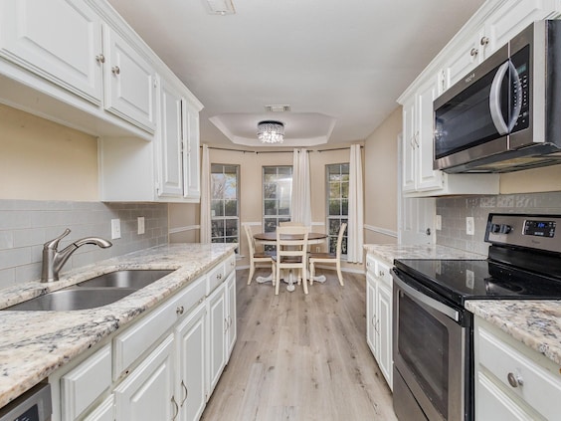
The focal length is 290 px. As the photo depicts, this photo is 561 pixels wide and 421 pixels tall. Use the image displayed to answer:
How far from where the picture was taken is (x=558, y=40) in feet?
3.07

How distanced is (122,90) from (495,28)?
1.77 m

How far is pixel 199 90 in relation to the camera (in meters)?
2.81

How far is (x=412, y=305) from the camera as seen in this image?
137 centimetres

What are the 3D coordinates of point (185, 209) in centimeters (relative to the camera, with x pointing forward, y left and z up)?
(453, 146, 1)

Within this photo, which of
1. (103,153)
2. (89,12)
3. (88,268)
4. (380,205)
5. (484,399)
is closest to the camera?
(484,399)

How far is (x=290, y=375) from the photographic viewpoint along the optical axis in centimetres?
206

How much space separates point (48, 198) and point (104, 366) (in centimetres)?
102

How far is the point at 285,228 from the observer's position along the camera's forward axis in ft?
12.9

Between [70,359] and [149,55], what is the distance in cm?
165

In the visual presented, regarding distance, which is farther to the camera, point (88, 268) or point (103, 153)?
point (103, 153)

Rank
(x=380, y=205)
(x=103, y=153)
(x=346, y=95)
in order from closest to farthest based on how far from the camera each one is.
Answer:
1. (x=103, y=153)
2. (x=346, y=95)
3. (x=380, y=205)

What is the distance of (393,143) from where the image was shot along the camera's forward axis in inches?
136

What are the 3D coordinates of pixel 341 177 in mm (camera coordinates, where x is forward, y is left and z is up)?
(5292, -1153, 610)

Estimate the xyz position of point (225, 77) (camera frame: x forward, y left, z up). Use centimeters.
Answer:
(252, 47, 116)

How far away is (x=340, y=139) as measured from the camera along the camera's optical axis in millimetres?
4805

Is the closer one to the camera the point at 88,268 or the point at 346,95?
the point at 88,268

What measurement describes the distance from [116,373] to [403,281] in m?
1.25

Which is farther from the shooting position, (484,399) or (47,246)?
(47,246)

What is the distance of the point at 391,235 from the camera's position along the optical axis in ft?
11.8

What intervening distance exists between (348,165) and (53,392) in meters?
5.00

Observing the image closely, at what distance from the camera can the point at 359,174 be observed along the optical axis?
484 centimetres

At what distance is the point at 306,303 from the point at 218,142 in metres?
3.03
